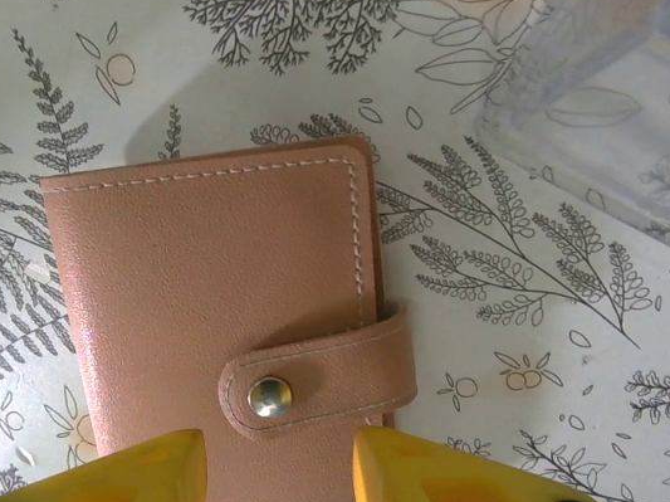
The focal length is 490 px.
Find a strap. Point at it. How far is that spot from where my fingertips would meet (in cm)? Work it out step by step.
Where the fingertips would meet: pixel (280, 450), depth ≈ 9.3 cm
Strap: pixel (358, 371), depth ≈ 11.1 cm
Forward = object depth − fingertip depth = 11.1 − 9.3 = 1.8 cm
Right of the fingertips ≈ 1.8 cm
Down from the fingertips ≈ -1.1 cm
Distance = √(forward² + right² + down²) = √(1.8² + 1.8² + (-1.1)²) = 2.8 cm
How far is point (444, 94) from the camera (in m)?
0.115
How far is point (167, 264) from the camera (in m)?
0.108
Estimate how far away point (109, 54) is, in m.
0.119
